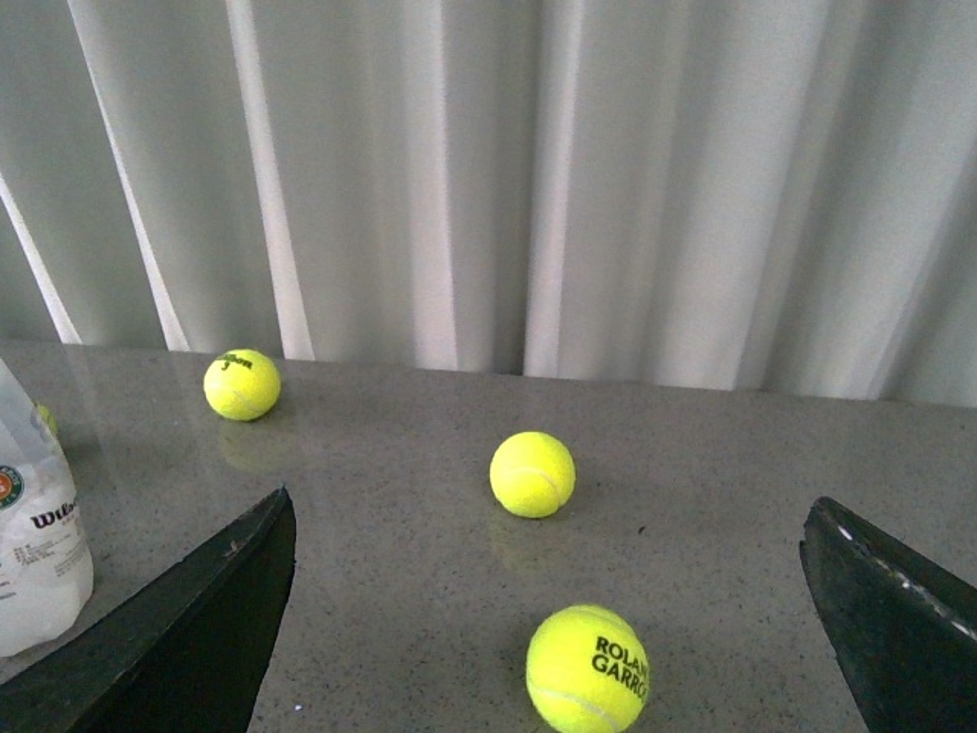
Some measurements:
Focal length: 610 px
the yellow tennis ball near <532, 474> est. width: 0.065 metres
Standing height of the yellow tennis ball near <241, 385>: 0.064 metres
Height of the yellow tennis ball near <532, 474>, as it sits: 0.061 metres
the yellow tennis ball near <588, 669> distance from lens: 0.301 metres
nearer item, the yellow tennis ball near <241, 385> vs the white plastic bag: the white plastic bag
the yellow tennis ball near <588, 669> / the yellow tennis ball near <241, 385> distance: 0.401 metres
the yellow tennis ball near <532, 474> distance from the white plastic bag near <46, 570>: 0.308 metres
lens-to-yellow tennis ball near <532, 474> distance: 0.452 metres
